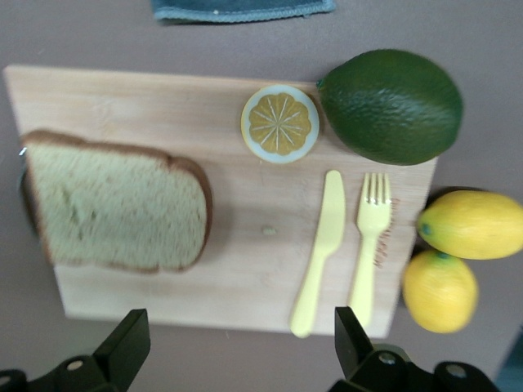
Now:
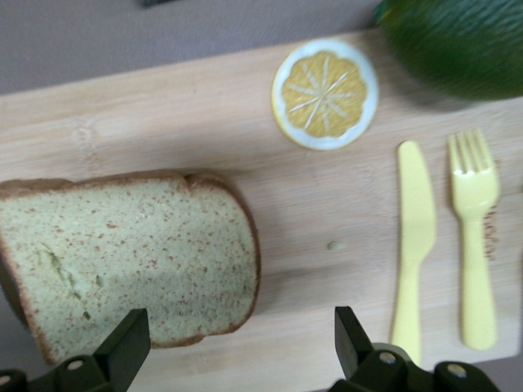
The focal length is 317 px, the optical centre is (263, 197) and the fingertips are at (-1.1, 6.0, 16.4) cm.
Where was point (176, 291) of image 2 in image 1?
[146, 235]
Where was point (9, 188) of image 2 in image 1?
[43, 137]
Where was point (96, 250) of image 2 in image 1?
[95, 194]
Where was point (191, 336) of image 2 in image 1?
[151, 268]
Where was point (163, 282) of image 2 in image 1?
[138, 226]
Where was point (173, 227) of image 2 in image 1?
[152, 192]
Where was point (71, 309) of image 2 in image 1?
[70, 229]
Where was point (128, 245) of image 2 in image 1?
[118, 196]
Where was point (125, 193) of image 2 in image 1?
[123, 161]
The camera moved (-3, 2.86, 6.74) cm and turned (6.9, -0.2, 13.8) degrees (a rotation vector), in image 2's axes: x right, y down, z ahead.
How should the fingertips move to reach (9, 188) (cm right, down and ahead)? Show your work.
In image 1: (43, 137)
Lens distortion: small
Corrected for the turn = (43, 137) rotated by (-6.9, 0.2, -13.8) degrees = (42, 229)
Shift in y = 229 - 188 = 41 px
Pixels from centre = 229 - 197 = 32 px
Depth = (focal length * move down - pixels from centre * move ahead) / shift = (317 * 2.86 - 32 * 6.74) / 41 = (906.62 - 215.68) / 41 = 690.94 / 41 = 16.9 cm
Right of the camera ≈ -13.7 cm
Down from the camera ≈ -0.5 cm
From the fingertips = (right, down, depth) - fingertips = (-13.7, -0.5, 16.9) - (-1.1, 6.0, 16.4) = (-12.6, -6.5, 0.5) cm
Between the fingers? no
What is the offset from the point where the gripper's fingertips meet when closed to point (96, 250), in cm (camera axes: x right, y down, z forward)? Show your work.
In image 1: (95, 194)
Lens distortion: small
Corrected for the turn = (95, 194) rotated by (-6.9, 0.2, -13.8) degrees = (103, 273)
Shift in y = 273 - 250 = 23 px
Pixels from centre = 273 - 197 = 76 px
Depth = (focal length * move down - pixels from centre * move ahead) / shift = (317 * 2.86 - 76 * 6.74) / 23 = (906.62 - 512.24) / 23 = 394.38 / 23 = 17.1 cm
Right of the camera = (x - centre x) * depth / focal length = (96 - 263) * 17.1 / 317 = -9.0 cm
Down from the camera = (y - centre y) * depth / focal length = (250 - 197) * 17.1 / 317 = 2.9 cm
From the fingertips = (right, down, depth) - fingertips = (-9.0, 2.9, 17.1) - (-1.1, 6.0, 16.4) = (-7.9, -3.1, 0.7) cm
Between the fingers? no
